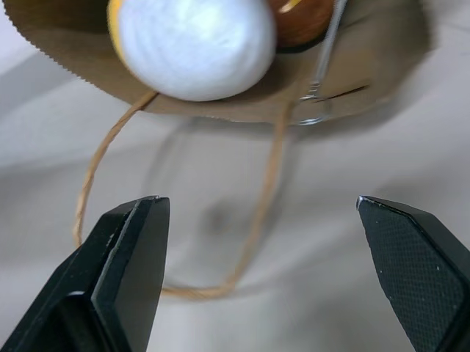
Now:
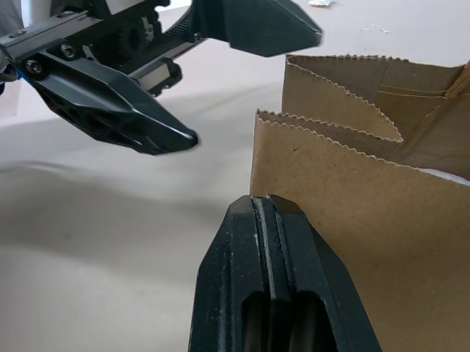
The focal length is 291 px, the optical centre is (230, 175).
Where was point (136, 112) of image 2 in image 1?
moved
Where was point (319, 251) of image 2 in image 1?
on the gripper
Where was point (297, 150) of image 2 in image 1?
moved
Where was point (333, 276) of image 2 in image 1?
on the gripper
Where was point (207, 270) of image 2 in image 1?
on the gripper
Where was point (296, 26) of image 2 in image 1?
out of view
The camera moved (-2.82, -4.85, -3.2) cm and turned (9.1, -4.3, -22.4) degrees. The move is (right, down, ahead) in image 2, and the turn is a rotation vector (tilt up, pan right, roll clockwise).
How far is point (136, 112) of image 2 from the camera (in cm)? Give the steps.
Same point in image 1: it moved, so can't triangulate
Estimated depth ≈ 9.7 cm
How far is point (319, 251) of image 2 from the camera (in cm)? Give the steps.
Same point in image 1: it moves with the camera, so can't triangulate
Estimated depth ≈ 6.7 cm
